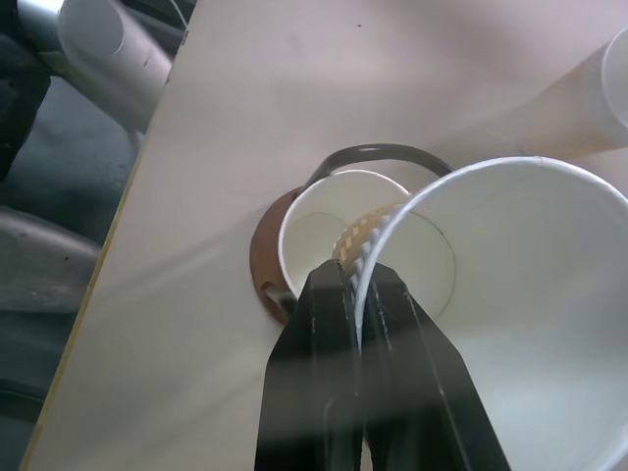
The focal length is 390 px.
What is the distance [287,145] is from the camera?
10.47 inches

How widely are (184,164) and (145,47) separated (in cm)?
26.1

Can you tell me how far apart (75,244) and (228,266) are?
0.268 m

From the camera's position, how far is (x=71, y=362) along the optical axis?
0.756 ft

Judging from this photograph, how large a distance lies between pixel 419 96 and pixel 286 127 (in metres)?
0.106

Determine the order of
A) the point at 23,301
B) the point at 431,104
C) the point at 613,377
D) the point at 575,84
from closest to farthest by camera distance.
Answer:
1. the point at 613,377
2. the point at 575,84
3. the point at 431,104
4. the point at 23,301

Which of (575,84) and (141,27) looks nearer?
(575,84)

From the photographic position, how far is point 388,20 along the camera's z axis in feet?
0.955

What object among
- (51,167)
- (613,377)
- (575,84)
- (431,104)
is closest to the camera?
(613,377)

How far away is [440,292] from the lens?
140 millimetres

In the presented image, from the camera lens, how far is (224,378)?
0.808 feet

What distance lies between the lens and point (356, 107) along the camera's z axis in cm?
28.0

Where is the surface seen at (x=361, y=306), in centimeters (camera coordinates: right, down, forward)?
(1.0, 1.3, 7.2)

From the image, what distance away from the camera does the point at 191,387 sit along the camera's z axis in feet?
0.793

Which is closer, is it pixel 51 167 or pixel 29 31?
pixel 29 31

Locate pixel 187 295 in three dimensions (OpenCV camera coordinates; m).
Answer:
(-0.077, 0.038, 0.246)

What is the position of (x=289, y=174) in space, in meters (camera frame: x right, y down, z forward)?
(-0.013, -0.042, 0.264)

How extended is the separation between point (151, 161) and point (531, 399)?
235mm

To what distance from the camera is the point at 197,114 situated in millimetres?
256

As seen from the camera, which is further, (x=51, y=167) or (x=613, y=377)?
(x=51, y=167)

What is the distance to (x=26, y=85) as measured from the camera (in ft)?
1.190

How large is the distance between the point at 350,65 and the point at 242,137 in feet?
0.321

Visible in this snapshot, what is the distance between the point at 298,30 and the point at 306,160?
0.096m
